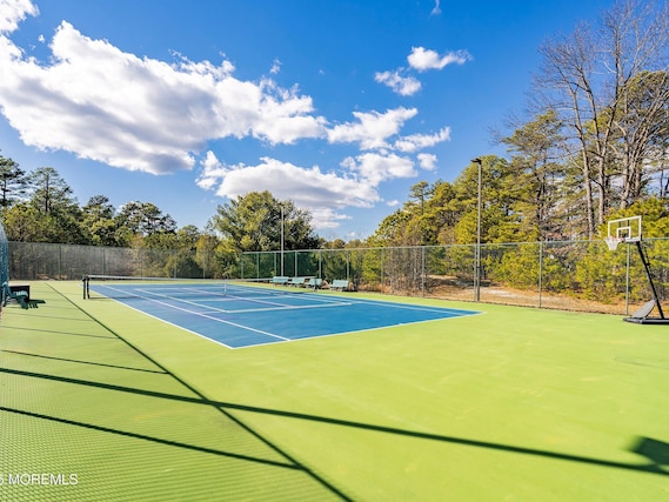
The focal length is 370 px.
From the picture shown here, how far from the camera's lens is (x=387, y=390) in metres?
4.31

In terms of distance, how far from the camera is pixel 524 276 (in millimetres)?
15076

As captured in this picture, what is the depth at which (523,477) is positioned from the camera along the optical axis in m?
2.57

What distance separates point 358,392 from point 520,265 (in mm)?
13286

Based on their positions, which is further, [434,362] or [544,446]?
[434,362]

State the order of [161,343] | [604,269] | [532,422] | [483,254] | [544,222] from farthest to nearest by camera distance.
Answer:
[544,222], [483,254], [604,269], [161,343], [532,422]

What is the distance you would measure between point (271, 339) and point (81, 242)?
1481 inches

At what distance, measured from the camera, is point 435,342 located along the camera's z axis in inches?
277

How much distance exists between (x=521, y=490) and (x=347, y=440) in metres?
1.32

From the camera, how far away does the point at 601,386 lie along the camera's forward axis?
4.59 metres

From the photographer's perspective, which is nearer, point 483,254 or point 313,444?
point 313,444

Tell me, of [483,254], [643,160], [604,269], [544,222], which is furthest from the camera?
[544,222]

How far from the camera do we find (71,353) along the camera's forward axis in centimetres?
592

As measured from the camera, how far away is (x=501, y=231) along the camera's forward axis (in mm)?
25499

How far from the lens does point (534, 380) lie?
188 inches

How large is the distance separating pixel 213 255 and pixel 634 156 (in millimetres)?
28369

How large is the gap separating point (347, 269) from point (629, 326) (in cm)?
1354

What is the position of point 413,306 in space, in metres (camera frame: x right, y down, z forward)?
(2.96, 2.08, 13.67)

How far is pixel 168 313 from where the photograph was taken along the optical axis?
1076 cm

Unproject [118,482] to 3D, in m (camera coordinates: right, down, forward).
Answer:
(-1.44, 1.54, 2.44)

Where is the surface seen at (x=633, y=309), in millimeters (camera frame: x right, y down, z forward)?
(10505, 2071, 12758)

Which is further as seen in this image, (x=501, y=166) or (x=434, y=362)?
(x=501, y=166)

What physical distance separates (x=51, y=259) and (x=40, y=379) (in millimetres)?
26901
